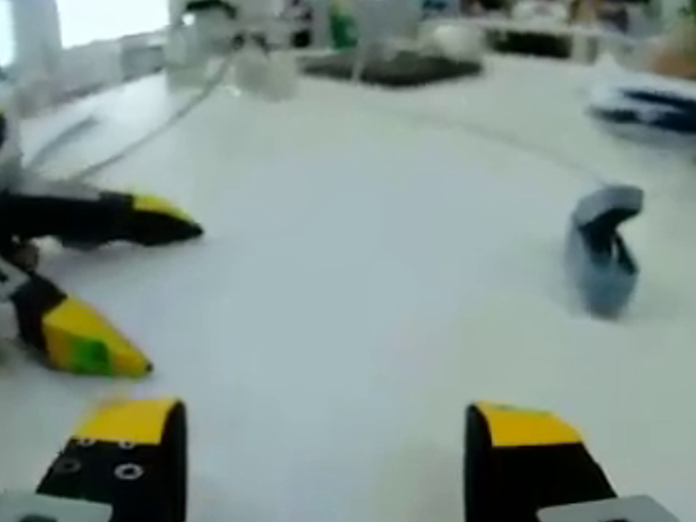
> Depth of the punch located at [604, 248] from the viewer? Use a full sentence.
The punch located at [604, 248] lies at roughly 0.194m from the camera.
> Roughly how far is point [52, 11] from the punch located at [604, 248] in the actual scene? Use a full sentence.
In the real scene, point [52, 11] and the punch located at [604, 248] are separated by 5.063m, point to point.
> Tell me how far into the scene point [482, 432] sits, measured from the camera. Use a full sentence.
The photo places point [482, 432] at a depth of 0.097m.
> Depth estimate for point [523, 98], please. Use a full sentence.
Point [523, 98] is at a depth of 0.565m.
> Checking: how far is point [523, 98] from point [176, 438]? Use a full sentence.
The Euclidean distance from point [523, 98] to point [176, 438] measures 0.620m.
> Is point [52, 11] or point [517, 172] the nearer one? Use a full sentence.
For point [52, 11] versus point [517, 172], closer to the camera is point [517, 172].
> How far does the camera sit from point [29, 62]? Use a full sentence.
Seen from the camera, point [29, 62] lies at a depth of 3.193m.
